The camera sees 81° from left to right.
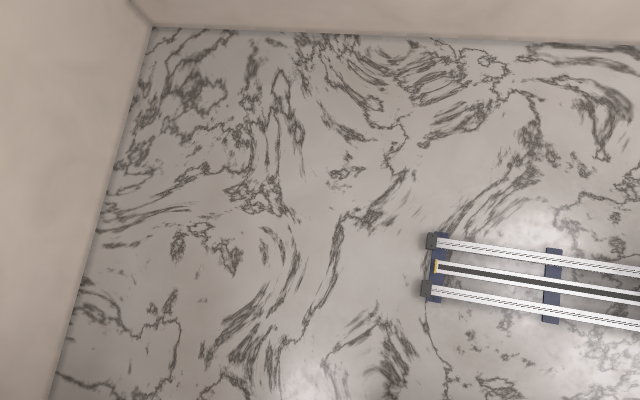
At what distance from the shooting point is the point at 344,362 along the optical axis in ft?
5.224

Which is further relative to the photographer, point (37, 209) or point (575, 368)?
point (37, 209)

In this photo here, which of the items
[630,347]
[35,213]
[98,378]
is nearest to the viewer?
[630,347]

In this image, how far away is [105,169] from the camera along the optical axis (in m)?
1.957

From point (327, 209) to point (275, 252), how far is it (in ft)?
1.035

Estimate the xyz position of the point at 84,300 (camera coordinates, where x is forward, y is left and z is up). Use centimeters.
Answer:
(187.0, 117.9, -50.3)

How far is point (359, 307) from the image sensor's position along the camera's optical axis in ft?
5.343

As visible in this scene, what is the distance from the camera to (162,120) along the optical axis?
6.602 ft

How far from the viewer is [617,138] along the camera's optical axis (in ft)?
5.205

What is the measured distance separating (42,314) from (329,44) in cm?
188.3

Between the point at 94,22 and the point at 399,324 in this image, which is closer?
the point at 399,324

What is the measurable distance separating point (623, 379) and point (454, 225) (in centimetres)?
82.2

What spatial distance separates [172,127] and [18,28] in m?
0.721

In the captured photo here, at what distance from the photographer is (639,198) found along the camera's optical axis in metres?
1.523

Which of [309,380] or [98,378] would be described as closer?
[309,380]

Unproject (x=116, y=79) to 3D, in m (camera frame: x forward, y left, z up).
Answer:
(1.950, 1.062, 0.629)

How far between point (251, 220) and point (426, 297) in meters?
0.867

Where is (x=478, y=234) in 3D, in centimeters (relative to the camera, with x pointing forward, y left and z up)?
(160.5, -68.1, -14.8)

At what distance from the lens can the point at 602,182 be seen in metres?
1.561

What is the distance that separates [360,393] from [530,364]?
683mm

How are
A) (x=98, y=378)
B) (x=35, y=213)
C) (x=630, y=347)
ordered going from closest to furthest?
(x=630, y=347) < (x=35, y=213) < (x=98, y=378)

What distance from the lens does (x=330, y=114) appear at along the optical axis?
6.053ft

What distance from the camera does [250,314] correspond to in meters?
1.707
